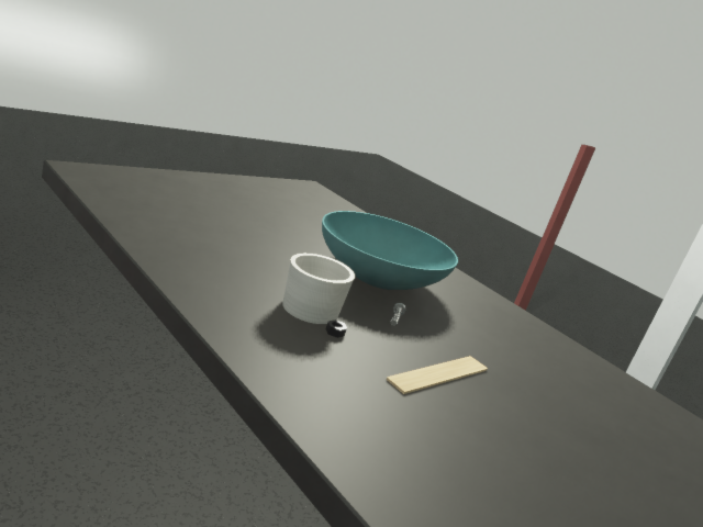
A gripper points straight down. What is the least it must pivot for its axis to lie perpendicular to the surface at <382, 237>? 49 degrees.
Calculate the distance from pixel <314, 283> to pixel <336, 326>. 56 mm.
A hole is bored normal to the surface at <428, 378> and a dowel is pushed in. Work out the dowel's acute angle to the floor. 89 degrees.
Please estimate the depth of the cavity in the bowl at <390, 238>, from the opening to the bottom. 52 mm.
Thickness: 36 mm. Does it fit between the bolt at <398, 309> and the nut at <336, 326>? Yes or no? Yes.
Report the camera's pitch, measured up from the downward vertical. 70 degrees.
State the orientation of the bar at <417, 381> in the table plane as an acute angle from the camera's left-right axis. 42 degrees.
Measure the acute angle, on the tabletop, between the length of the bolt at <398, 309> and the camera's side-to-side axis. 77 degrees.
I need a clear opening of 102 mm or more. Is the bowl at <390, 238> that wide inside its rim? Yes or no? Yes.
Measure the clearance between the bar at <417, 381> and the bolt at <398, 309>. 77 mm.
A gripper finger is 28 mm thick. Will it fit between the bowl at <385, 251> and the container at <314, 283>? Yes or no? Yes.
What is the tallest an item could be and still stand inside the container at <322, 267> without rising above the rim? 50 mm.
